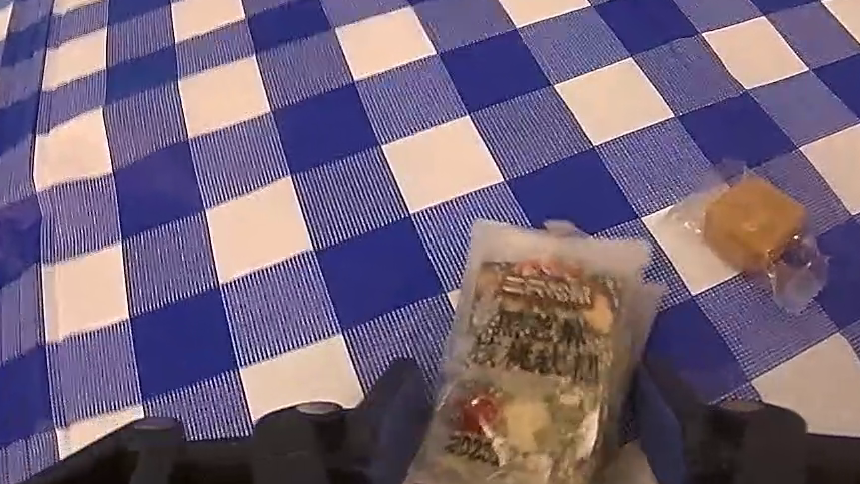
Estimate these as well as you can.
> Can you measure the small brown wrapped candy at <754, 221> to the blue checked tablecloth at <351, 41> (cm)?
14.4 cm
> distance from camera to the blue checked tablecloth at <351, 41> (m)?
0.245 m
